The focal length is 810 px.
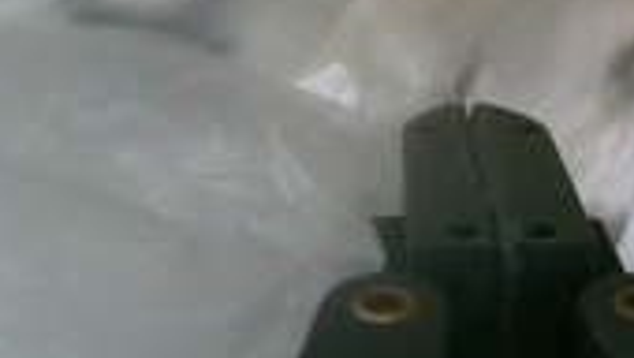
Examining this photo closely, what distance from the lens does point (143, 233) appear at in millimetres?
150

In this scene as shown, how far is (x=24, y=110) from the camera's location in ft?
0.534

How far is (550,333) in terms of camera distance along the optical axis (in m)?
0.078

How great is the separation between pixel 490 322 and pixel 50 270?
98 mm

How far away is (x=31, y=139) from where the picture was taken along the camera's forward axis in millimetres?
160

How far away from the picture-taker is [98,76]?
0.164m

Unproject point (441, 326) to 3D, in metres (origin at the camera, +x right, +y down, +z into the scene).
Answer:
(0.011, 0.012, 0.068)

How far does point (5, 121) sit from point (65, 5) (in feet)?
0.086

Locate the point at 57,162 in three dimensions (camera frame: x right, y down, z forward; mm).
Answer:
(-48, -3, 158)

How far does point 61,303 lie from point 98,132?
0.107 ft

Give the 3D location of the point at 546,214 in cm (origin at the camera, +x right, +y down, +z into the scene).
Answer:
(2.4, 0.4, 8.3)

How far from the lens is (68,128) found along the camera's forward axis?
0.160 meters

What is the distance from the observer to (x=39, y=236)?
0.504ft

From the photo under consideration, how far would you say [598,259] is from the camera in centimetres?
8.2

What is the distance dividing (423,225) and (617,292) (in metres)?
0.020

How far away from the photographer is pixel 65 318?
149mm

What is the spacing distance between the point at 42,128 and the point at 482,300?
110mm

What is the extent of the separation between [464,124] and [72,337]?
0.081m
